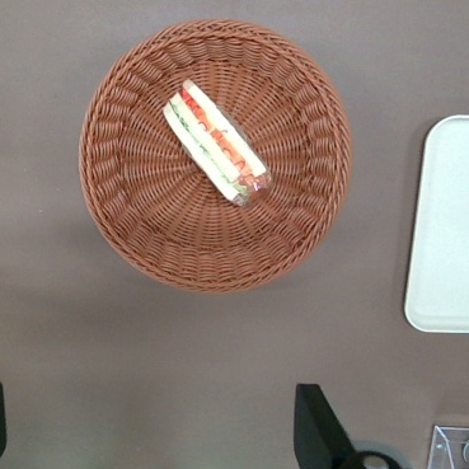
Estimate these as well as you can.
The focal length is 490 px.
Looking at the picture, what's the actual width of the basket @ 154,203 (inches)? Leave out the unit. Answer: 11.4
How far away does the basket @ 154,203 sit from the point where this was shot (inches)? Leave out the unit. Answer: 23.1
